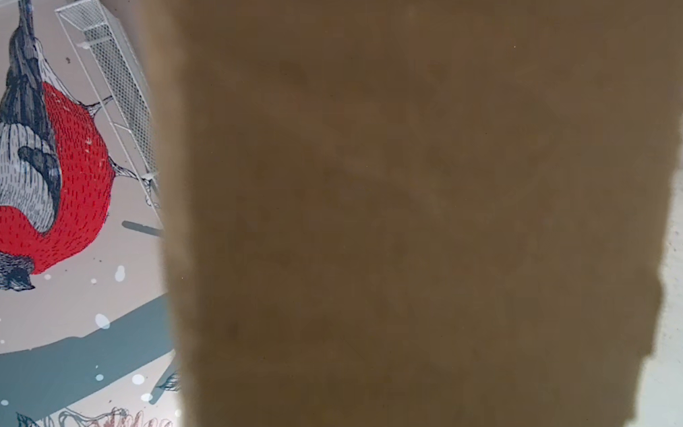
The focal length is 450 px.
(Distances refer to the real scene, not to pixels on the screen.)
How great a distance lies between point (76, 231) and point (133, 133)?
0.576 feet

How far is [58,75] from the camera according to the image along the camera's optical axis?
2.563ft

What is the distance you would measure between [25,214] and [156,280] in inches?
7.92

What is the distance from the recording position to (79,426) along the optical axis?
81.4cm

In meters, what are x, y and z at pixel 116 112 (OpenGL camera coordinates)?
(-0.330, 0.142, -0.786)

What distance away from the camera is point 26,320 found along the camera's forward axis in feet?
2.634

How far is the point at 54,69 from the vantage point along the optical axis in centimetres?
78.0

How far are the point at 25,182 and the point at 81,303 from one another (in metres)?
0.186

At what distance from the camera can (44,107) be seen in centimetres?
78.4

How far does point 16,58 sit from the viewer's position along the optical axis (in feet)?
2.551

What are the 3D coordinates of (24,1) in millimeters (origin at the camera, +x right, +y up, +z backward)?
(-439, 281, -772)

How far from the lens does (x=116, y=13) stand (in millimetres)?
775

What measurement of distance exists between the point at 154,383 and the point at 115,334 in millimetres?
96

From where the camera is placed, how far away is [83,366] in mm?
809

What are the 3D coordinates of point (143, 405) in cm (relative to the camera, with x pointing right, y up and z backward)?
(-31.5, -30.0, -81.3)

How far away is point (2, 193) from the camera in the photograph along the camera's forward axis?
791 mm

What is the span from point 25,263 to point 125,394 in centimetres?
24.1

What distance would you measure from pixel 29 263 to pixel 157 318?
195mm
